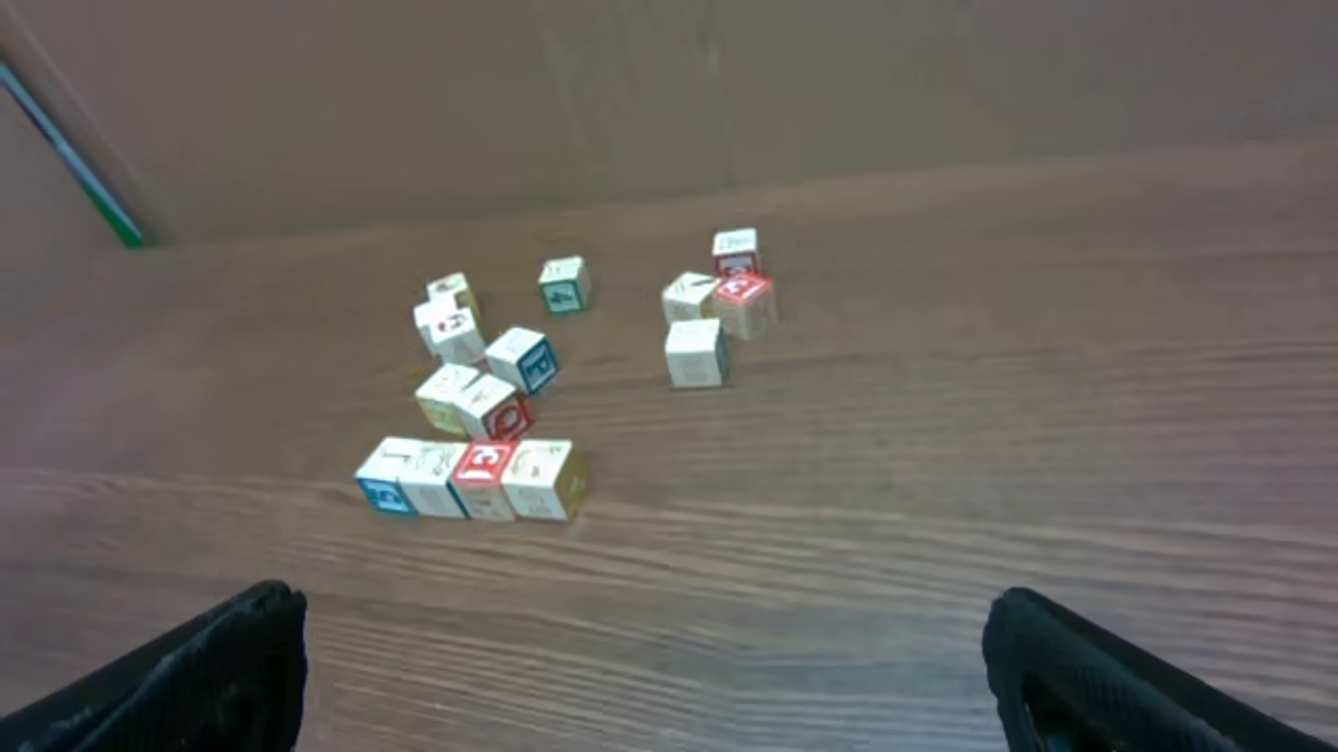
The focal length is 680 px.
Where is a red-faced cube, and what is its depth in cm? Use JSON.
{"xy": [475, 479], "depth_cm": 34.6}
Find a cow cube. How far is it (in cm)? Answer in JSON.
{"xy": [546, 481], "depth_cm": 33.3}
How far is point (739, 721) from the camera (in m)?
0.253
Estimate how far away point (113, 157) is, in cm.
84.2
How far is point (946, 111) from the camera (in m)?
0.538
